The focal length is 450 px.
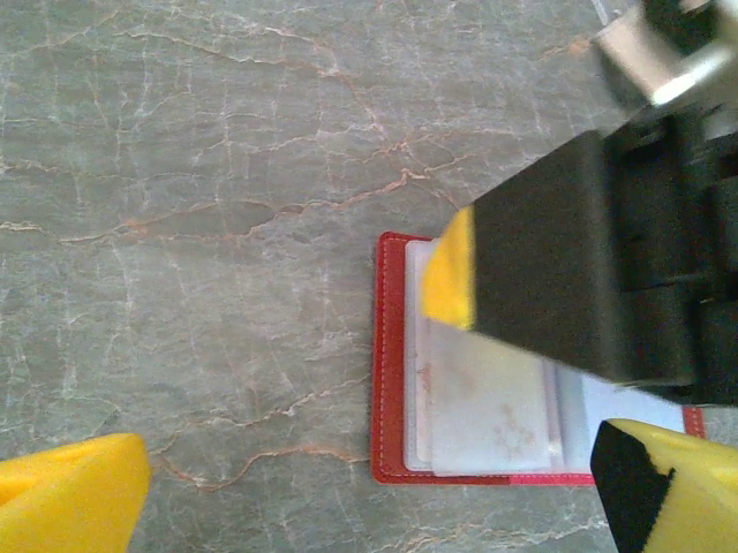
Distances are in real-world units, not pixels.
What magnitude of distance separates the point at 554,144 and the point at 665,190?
15.9 centimetres

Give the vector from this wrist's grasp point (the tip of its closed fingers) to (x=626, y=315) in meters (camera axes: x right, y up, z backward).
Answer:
(0.057, 0.026, -0.007)

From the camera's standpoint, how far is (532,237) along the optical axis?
0.366 feet

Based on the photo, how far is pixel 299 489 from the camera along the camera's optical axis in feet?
0.559

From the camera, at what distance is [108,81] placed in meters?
0.203

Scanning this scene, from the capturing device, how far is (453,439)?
17.6cm

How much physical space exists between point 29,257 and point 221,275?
7.3cm

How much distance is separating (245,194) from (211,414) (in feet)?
0.307

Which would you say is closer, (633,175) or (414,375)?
(633,175)

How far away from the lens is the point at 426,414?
181 mm

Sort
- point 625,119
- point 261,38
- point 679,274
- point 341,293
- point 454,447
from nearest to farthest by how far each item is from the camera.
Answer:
point 679,274, point 454,447, point 341,293, point 261,38, point 625,119

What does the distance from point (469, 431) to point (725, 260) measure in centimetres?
11.5

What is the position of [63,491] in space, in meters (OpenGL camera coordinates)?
(-0.047, -0.034, -0.070)

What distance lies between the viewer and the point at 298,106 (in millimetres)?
220

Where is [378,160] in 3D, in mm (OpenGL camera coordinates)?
(7, 57, -220)

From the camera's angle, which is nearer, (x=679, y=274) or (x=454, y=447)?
(x=679, y=274)

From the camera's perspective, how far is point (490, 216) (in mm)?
121

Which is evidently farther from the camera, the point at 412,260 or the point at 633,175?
the point at 412,260

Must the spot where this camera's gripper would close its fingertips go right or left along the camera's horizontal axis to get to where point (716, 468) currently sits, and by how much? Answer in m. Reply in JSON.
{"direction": "right", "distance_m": 0.053}

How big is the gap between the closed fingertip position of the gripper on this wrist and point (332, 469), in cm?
9.2

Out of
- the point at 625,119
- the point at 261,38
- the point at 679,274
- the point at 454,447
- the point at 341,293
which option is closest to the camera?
the point at 679,274

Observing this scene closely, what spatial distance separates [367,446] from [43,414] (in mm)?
119

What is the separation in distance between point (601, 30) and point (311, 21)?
7.30 inches

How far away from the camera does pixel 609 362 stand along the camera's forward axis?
0.311ft

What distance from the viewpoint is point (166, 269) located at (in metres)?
0.184

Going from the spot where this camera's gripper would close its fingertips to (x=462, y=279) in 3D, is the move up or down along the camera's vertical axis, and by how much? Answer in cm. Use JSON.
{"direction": "up", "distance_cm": 3.4}

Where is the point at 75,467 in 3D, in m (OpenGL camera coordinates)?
(-0.048, -0.032, -0.075)
